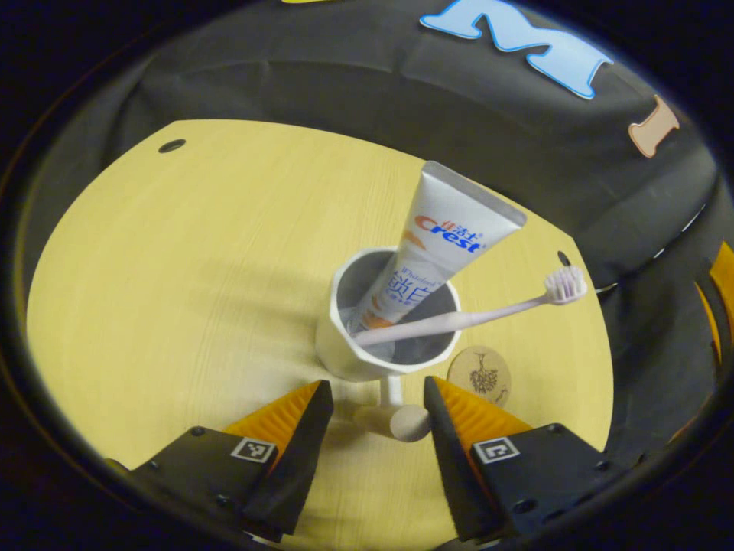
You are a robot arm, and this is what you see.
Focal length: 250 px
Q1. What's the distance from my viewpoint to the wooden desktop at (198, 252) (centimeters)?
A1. Its depth is about 23cm.

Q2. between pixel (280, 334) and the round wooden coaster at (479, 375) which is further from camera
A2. The round wooden coaster at (479, 375) sits farther back.

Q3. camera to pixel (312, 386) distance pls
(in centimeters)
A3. The depth is 13cm.

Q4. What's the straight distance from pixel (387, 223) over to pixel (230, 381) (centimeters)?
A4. Best guess: 30cm.

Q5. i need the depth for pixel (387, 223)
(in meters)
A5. About 0.34m from the camera.

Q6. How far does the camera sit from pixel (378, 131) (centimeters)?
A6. The camera is 46cm from pixel (378, 131).

